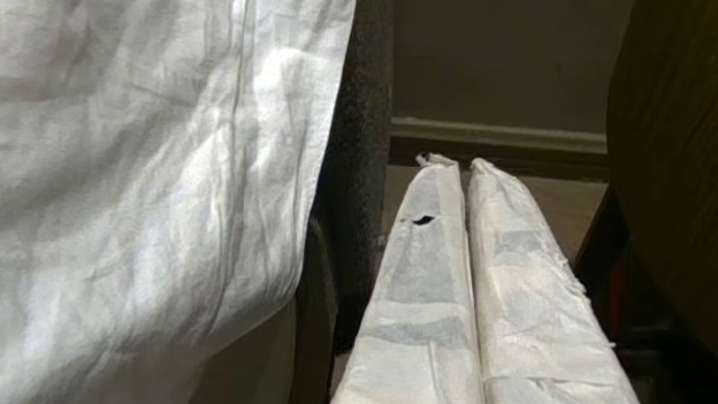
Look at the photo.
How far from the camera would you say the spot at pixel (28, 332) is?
Maybe 181mm.
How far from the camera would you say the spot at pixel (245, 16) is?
Maybe 263mm.
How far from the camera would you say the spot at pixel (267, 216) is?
Maybe 255mm.
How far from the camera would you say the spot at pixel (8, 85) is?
Maybe 187mm.
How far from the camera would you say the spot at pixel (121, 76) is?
Maybe 221mm.
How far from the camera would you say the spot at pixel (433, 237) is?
Maybe 109mm.
